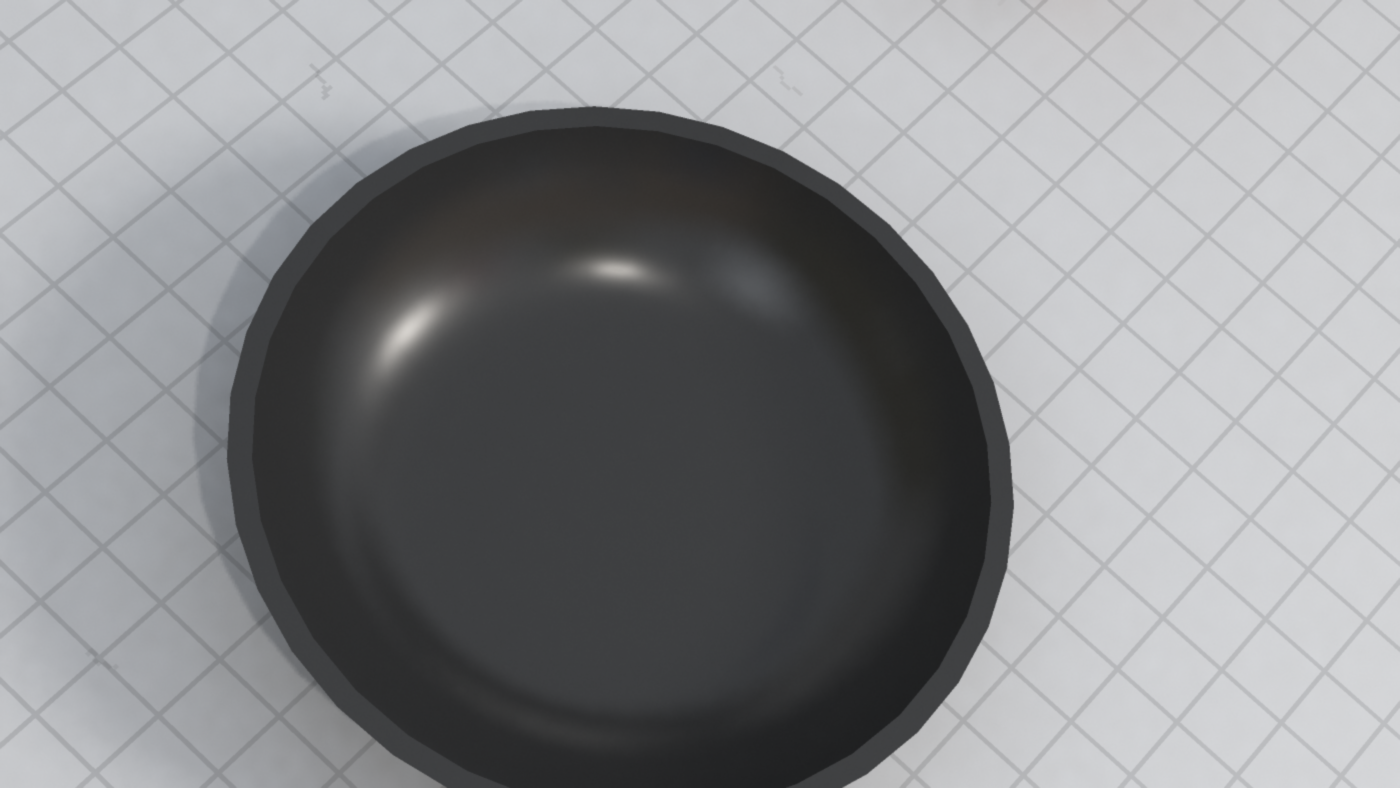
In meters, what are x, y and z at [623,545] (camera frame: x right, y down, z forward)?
(-0.010, 0.020, 0.362)

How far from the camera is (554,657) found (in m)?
0.353

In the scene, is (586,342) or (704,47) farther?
(704,47)

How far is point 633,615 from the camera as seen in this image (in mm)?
358

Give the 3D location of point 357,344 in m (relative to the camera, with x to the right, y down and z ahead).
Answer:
(-0.044, -0.006, 0.359)

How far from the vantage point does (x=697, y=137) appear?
36.9 cm

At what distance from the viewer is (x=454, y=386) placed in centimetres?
36.6

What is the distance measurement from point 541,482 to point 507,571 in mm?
13

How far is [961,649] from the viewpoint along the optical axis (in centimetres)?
34.5

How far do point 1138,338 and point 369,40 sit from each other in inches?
4.54

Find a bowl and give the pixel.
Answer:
(619,462)

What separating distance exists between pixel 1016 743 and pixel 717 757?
0.044 metres

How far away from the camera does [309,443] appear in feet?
1.152

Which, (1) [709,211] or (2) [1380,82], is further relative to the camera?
(2) [1380,82]

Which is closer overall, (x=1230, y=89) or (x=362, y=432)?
(x=362, y=432)

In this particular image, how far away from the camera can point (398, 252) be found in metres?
0.362

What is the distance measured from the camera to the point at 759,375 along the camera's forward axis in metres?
0.375

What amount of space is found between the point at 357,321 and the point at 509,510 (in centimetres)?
3.1
